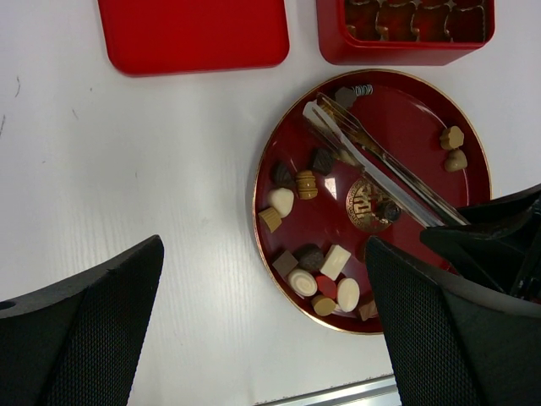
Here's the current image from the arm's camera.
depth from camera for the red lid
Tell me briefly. Roughly 33.3 centimetres from the viewpoint.
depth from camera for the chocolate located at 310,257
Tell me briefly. Roughly 36.5 centimetres from the viewpoint.
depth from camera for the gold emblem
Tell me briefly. Roughly 39.3 centimetres from the viewpoint.
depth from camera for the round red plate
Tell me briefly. Roughly 40.0 centimetres from the viewpoint.
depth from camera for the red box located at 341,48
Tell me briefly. Roughly 34.4 centimetres from the viewpoint.
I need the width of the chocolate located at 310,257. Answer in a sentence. My estimate is 2.8 centimetres.
